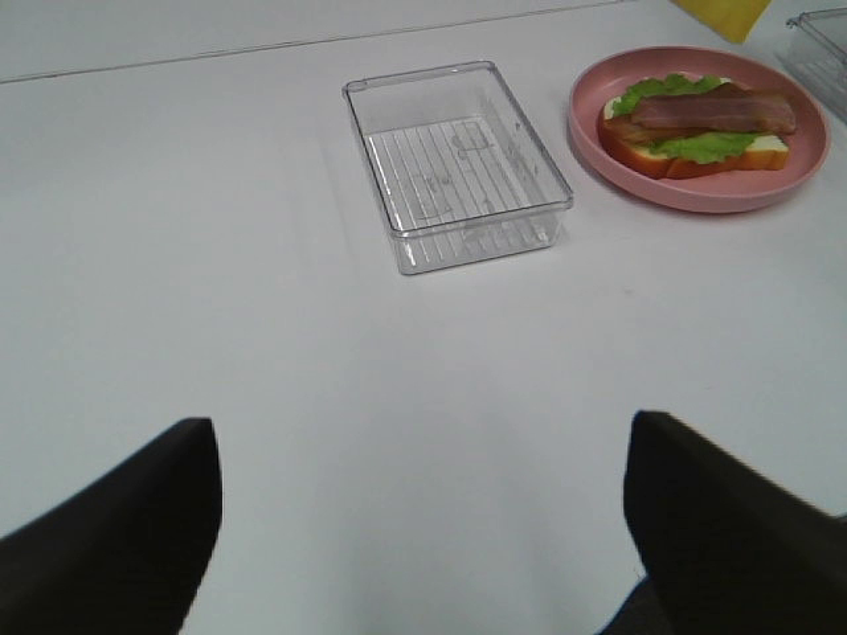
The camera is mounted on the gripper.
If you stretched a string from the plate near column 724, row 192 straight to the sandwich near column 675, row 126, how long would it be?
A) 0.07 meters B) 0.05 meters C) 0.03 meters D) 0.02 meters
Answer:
A
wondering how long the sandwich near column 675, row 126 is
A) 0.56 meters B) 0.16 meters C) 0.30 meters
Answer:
B
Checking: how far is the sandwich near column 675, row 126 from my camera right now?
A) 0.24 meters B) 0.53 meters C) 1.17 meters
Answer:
B
